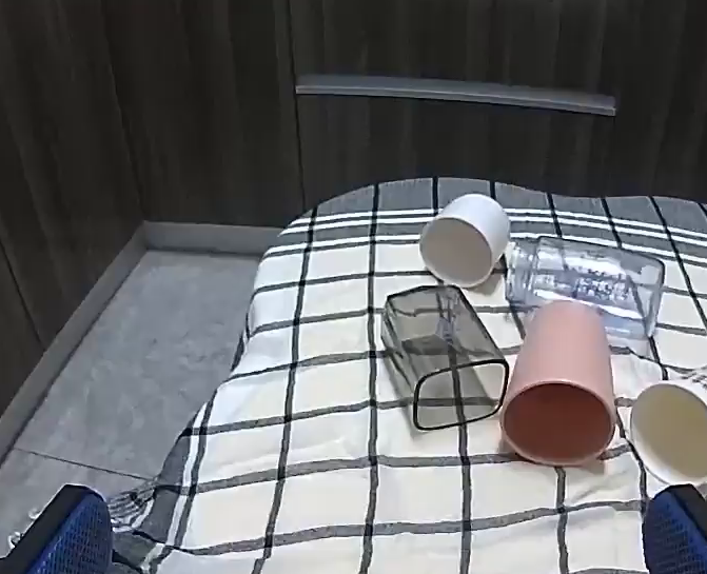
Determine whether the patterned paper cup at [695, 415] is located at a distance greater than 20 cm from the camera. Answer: yes
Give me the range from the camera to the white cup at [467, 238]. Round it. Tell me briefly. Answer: Somewhere near 54 cm.
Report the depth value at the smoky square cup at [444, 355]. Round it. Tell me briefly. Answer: It's roughly 49 cm from the lens.
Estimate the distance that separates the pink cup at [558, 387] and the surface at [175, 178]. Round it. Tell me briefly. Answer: Looks like 114 cm.
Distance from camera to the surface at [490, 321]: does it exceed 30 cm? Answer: yes
